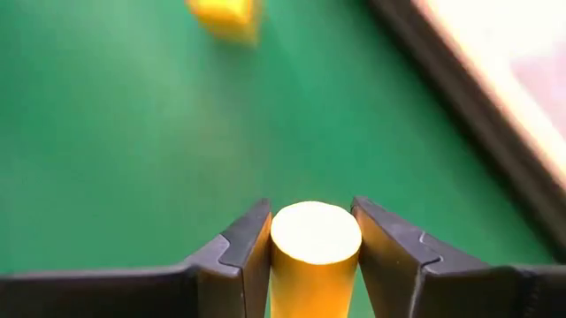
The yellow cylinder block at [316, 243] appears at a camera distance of 9 centimeters.
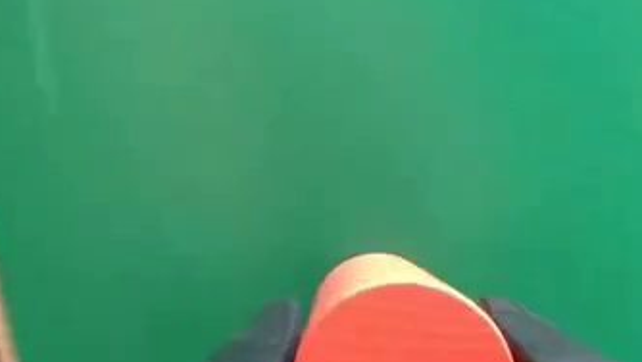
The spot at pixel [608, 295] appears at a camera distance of 14 centimeters.
